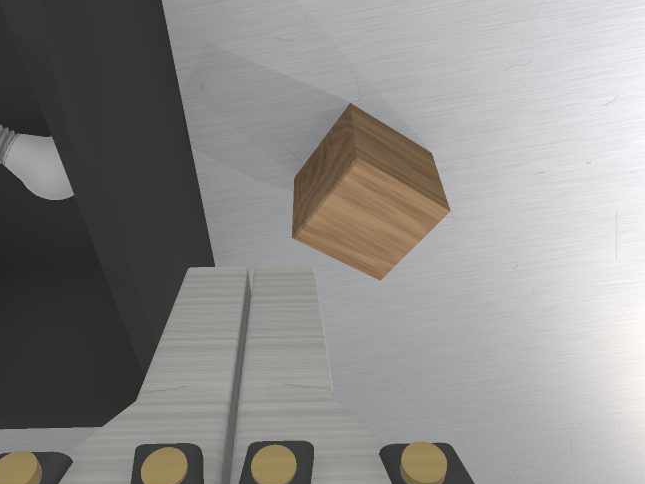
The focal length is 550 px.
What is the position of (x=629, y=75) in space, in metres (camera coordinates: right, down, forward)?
(0.101, -0.055, 0.181)

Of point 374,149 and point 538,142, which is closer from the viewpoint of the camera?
point 374,149

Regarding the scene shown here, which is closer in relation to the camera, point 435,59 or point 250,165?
point 435,59

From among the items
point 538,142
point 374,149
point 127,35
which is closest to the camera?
point 127,35

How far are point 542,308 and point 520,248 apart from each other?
0.042 meters

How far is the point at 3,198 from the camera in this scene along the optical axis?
205 mm

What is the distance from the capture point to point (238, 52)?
17.3cm

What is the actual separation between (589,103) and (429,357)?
14.4cm

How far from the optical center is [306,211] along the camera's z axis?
0.578ft

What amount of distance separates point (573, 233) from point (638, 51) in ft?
0.249

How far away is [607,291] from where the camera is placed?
24.8 centimetres

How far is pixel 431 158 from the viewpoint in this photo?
194 millimetres

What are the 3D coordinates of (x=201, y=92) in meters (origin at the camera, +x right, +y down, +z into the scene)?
(-0.040, -0.050, 0.182)

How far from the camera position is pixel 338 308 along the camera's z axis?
0.252 metres

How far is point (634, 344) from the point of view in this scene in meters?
0.273

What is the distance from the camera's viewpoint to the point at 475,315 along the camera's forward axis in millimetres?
257

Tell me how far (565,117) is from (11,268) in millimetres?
223
